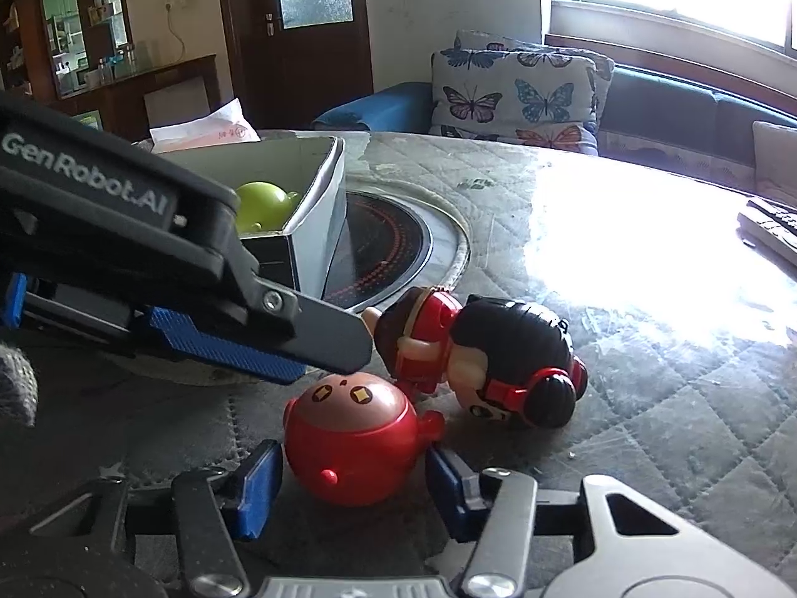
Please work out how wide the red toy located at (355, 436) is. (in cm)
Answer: 3.9
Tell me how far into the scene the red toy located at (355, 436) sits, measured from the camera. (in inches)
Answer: 4.9
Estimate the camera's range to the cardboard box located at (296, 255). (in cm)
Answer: 21.9
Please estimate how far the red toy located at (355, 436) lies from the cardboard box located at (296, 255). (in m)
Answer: 0.119
